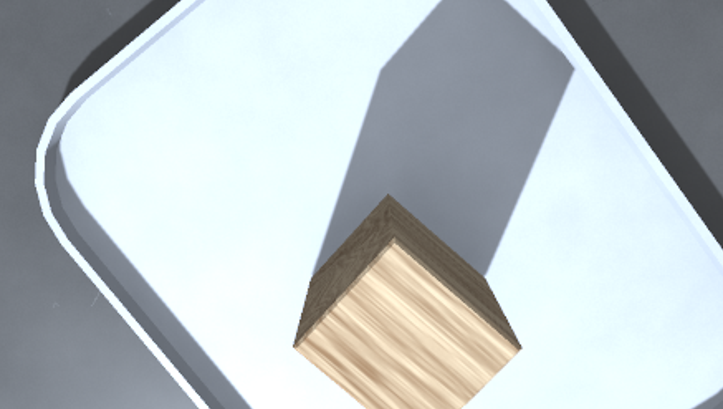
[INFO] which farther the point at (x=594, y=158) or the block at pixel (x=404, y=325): the point at (x=594, y=158)
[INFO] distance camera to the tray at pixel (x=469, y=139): 10.2 inches
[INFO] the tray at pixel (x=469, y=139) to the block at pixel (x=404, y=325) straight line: 3.4 inches
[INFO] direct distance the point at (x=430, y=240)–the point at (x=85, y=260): 5.1 inches
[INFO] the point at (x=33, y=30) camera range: 10.0 inches
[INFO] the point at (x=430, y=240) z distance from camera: 9.6 inches
